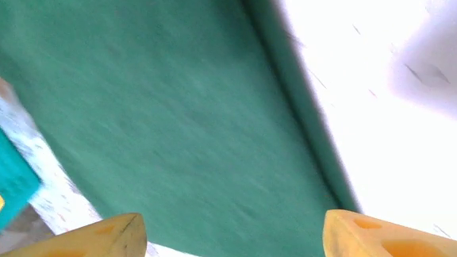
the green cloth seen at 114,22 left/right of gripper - left
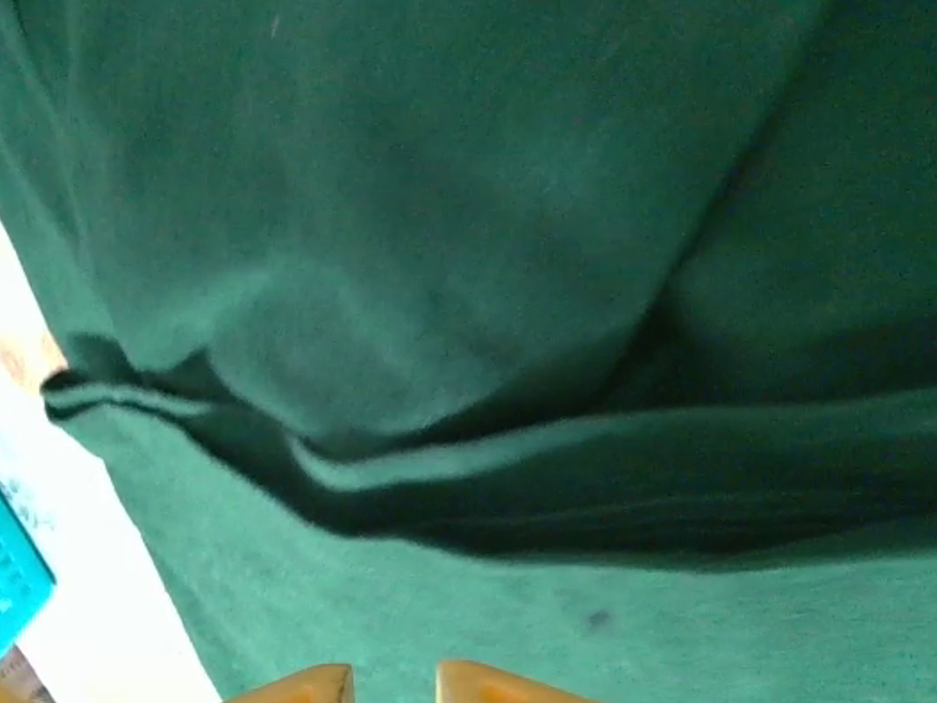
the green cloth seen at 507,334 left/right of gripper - right
